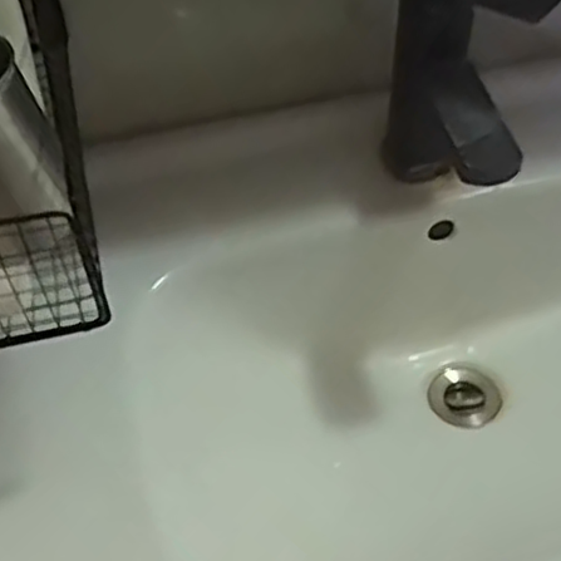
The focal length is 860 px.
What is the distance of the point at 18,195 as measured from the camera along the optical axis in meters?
0.460

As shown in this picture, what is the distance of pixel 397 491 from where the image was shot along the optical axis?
671 millimetres

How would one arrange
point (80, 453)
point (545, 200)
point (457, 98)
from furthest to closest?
point (545, 200)
point (457, 98)
point (80, 453)

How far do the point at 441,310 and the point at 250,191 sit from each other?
18.5 cm

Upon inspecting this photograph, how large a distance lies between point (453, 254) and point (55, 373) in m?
0.328

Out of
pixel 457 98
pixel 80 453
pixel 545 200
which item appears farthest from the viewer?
pixel 545 200

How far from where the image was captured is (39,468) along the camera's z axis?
1.688 feet

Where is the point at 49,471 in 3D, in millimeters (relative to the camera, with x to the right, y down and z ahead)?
(-136, 113, 513)

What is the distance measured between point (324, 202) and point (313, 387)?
14.7 cm

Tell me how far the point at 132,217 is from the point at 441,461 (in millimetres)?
341

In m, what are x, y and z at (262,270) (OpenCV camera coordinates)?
(-0.013, -0.007, 0.657)

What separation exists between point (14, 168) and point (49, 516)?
201 millimetres

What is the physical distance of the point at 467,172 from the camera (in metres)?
0.560

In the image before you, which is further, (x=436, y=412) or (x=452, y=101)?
(x=436, y=412)

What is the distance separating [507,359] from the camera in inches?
27.93

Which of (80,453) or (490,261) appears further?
(490,261)

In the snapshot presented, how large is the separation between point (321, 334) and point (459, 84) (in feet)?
0.723

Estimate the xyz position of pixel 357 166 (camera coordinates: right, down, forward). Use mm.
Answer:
(60, -89, 679)

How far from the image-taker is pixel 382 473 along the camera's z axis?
2.232 ft

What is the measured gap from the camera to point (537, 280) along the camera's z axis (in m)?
0.691

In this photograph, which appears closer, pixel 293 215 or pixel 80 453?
pixel 80 453

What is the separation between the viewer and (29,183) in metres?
0.458

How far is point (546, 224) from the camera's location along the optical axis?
0.678 metres
